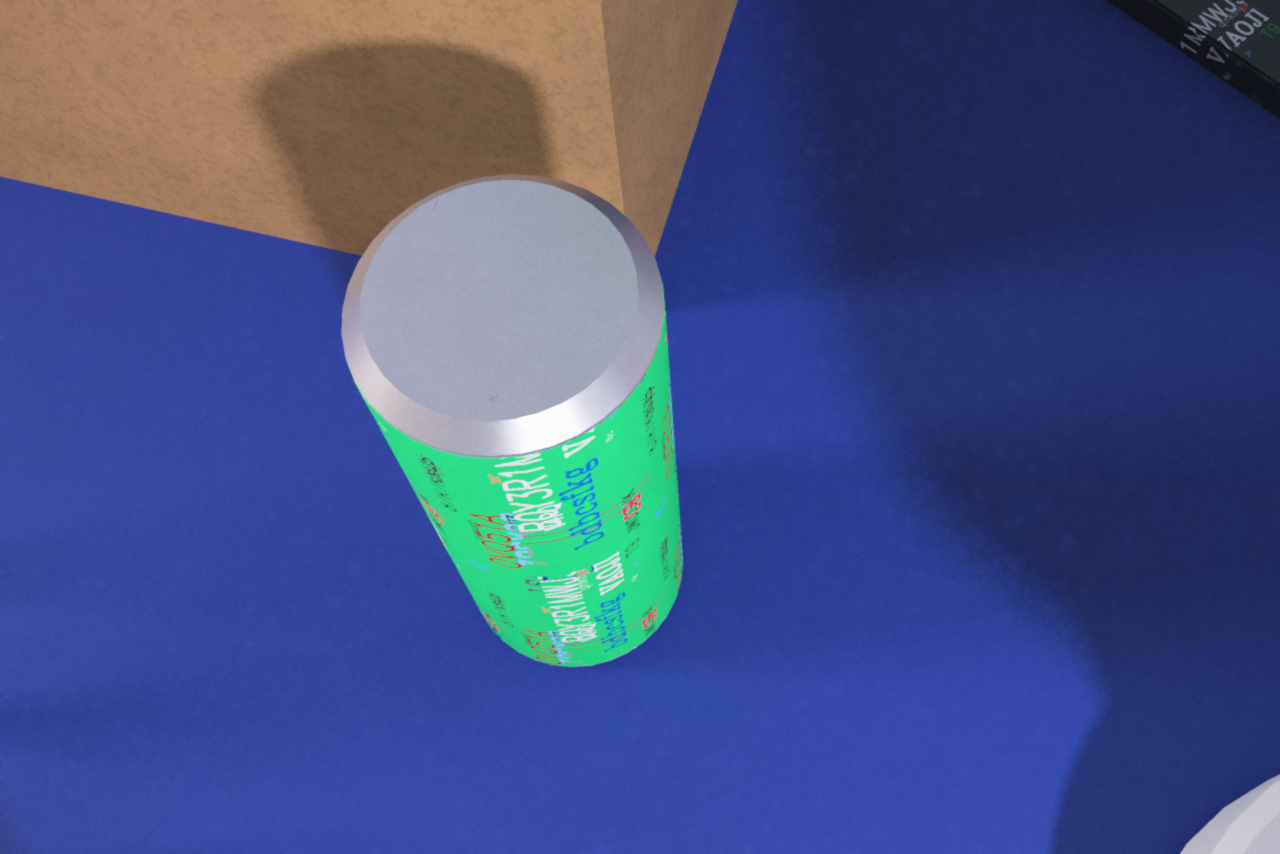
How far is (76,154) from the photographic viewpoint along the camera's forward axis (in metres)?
0.368

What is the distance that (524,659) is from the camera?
0.321 m

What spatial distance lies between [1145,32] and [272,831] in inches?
13.09

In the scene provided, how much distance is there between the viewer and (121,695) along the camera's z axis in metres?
0.323

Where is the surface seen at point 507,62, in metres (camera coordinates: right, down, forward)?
(-0.028, -0.077, 0.277)

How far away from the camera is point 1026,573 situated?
0.324m

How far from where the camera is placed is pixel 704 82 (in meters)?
0.384

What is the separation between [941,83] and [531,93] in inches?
6.21

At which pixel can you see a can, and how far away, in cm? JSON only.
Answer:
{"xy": [529, 406], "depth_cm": 20.1}

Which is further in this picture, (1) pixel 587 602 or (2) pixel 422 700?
(2) pixel 422 700

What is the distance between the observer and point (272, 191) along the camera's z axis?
356 millimetres

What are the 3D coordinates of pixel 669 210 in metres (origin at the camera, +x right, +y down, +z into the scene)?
(0.008, -0.062, 0.375)

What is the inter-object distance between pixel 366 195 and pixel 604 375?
6.47 inches

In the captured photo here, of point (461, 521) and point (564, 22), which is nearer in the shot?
point (461, 521)

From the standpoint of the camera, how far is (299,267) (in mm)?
374

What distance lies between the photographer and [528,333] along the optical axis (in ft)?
0.677

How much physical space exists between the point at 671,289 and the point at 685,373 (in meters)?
0.027

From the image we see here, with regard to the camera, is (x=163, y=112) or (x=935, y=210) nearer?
(x=163, y=112)
